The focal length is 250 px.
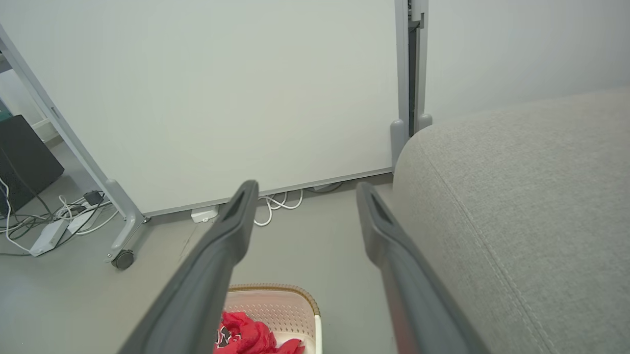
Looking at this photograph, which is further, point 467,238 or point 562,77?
point 562,77

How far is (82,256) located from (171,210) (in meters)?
0.40

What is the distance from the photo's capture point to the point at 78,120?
0.70 m

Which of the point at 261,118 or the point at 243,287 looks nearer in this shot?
the point at 243,287

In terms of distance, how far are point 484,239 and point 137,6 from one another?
0.80 meters

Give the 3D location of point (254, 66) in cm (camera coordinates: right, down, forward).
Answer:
(-15.8, -28.6, 63.6)

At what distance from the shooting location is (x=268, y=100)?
68.8cm

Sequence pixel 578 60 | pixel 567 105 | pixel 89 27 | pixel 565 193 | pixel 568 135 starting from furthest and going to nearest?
pixel 578 60 → pixel 89 27 → pixel 567 105 → pixel 568 135 → pixel 565 193

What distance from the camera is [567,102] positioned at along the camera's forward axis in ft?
1.31

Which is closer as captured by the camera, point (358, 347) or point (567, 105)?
point (567, 105)

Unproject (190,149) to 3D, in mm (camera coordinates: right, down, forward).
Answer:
(-390, -86, 764)

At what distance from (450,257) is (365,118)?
0.52 meters

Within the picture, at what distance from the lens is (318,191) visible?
928 mm

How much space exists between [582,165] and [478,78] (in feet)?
1.65

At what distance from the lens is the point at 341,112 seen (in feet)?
2.35

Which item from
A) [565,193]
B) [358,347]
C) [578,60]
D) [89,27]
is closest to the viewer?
[565,193]

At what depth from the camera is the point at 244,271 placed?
2.296ft

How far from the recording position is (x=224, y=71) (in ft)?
2.10

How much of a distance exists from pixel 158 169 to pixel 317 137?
1.747 feet

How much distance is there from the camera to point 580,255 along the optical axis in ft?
0.65

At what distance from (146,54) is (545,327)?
85.2cm

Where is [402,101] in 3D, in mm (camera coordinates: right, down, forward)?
(247, -215, 706)

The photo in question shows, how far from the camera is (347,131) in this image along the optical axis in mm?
748
